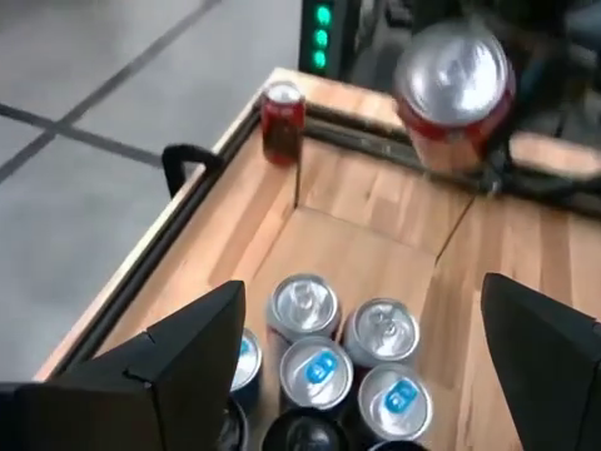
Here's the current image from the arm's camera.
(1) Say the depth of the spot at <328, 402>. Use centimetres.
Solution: 27.1 centimetres
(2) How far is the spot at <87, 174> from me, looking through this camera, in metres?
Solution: 1.790 metres
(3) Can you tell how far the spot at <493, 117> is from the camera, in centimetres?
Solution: 21.3 centimetres
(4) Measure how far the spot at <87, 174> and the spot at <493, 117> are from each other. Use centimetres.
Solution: 189.1 centimetres
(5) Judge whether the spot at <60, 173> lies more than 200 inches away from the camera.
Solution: No
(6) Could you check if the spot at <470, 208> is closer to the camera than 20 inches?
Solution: No
